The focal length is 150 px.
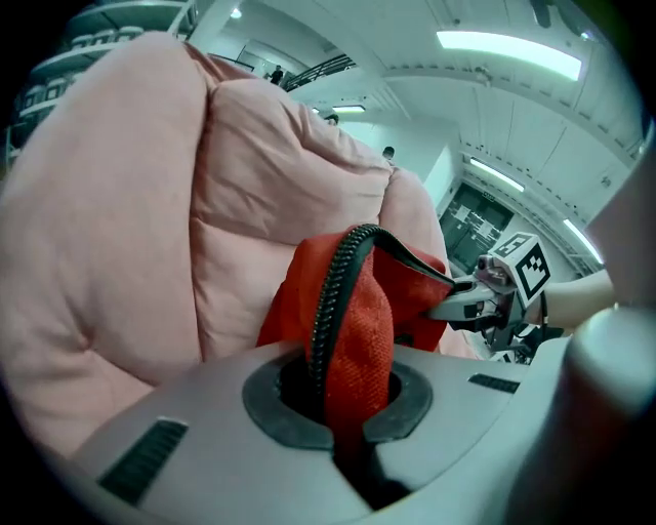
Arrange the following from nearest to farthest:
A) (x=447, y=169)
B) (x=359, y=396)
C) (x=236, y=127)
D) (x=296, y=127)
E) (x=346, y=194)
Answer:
(x=359, y=396)
(x=236, y=127)
(x=296, y=127)
(x=346, y=194)
(x=447, y=169)

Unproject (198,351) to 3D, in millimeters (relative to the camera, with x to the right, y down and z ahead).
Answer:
(-146, 103, 130)

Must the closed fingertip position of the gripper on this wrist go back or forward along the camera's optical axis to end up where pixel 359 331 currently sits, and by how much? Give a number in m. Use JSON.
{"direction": "back", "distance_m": 0.035}

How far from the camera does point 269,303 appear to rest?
0.203 m

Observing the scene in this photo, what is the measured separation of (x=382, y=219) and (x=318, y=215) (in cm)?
20.2

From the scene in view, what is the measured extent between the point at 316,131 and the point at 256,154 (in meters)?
0.092

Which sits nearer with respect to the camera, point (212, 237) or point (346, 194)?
point (212, 237)

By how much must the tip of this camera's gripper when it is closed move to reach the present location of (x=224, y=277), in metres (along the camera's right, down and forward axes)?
(-0.129, -0.034, 0.053)

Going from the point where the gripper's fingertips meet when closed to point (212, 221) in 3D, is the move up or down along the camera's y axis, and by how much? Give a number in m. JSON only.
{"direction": "up", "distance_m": 0.097}

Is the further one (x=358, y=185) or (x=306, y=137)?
(x=358, y=185)

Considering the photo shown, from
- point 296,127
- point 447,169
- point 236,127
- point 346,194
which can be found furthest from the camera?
point 447,169

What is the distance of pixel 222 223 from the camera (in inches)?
6.07

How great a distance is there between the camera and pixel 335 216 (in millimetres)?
240

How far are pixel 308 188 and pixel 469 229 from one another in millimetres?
5484

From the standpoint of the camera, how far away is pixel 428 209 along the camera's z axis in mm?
352

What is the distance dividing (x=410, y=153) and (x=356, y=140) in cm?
355.0

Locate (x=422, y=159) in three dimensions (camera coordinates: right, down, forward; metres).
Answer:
(1.898, -2.018, 2.470)

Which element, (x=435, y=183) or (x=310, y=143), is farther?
(x=435, y=183)

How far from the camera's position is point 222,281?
161mm

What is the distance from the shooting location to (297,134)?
0.163 metres

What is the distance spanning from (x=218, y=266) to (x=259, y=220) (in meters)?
0.073

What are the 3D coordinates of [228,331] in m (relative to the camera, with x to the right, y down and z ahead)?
(-0.122, 0.087, 0.161)

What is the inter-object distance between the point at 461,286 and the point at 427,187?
11.541 ft

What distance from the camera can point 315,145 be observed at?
0.596ft

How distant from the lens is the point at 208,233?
0.147m

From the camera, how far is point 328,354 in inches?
2.96

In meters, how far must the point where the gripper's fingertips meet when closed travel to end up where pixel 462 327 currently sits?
0.192
